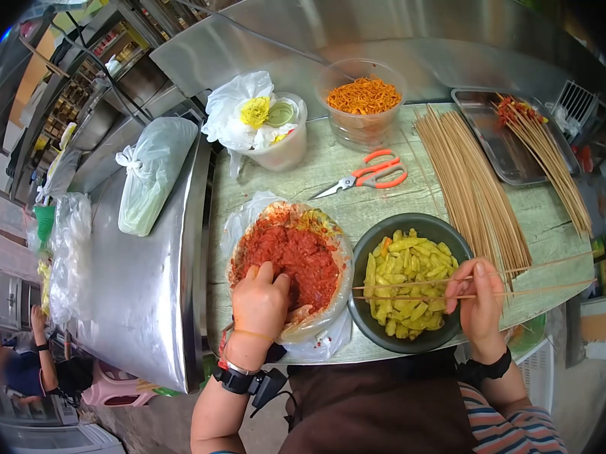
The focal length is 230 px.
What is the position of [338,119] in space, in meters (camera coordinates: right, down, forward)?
(0.069, -0.205, 0.406)

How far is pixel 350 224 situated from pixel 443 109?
15.94 inches

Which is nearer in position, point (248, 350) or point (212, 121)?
point (248, 350)

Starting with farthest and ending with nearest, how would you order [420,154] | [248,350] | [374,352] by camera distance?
[420,154] > [374,352] > [248,350]

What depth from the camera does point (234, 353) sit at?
277 mm

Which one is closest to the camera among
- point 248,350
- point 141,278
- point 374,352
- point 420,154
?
point 248,350

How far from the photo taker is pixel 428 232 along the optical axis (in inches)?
13.76

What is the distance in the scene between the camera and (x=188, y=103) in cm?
45.1

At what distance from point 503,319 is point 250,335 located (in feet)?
1.453

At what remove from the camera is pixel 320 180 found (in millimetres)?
481

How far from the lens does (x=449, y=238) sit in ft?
1.052

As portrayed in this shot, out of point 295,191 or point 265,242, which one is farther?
point 295,191

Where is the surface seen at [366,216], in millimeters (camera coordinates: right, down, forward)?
(119, -20, 427)

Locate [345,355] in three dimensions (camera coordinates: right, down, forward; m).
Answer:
(0.074, 0.219, 0.352)

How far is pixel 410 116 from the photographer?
0.480m

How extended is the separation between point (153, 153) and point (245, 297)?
0.335 m

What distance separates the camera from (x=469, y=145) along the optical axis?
401 millimetres

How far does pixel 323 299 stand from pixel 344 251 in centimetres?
8.1

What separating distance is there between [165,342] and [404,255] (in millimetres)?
445

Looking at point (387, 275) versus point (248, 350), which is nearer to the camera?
point (248, 350)

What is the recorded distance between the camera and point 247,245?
40.8 centimetres

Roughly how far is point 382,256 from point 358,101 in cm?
28.2

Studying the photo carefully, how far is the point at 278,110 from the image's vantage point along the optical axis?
0.464 meters
